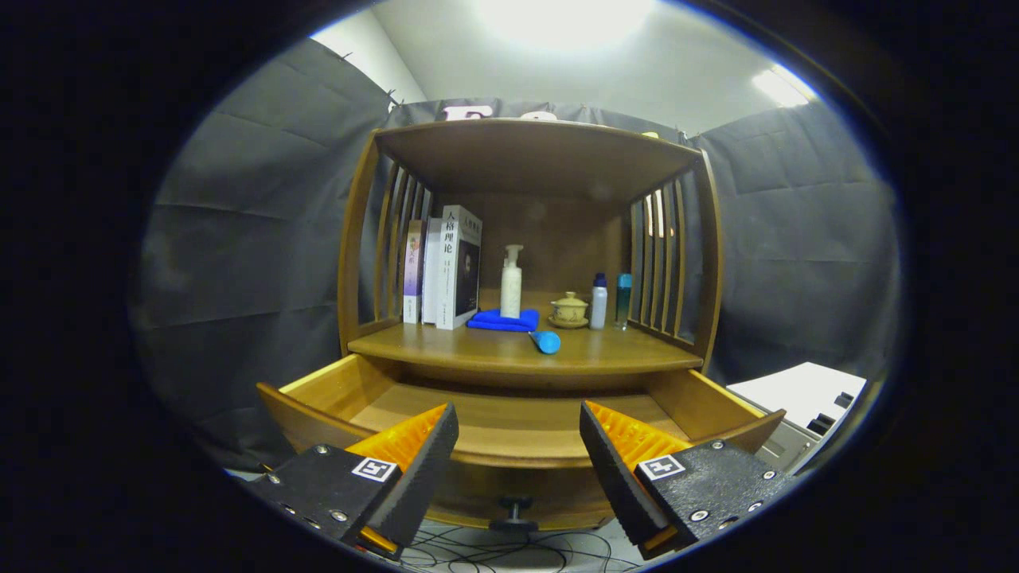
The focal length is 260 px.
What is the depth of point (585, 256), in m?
0.65
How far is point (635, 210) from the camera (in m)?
0.60
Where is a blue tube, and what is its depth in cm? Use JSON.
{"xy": [546, 339], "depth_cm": 35.2}
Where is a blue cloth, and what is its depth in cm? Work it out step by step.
Position in the image: (486, 321)
Edges: (470, 319), (538, 321)
Apparent span = sqrt((538 - 470)^2 + (321 - 319)^2) = 68 px
Physical span: about 13.4 cm
Distance = focal length * physical span / apparent span = 260 * 13.4 / 68 = 51.2 cm
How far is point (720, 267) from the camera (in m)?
0.28
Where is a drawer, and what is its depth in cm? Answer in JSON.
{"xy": [518, 452], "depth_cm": 26.4}
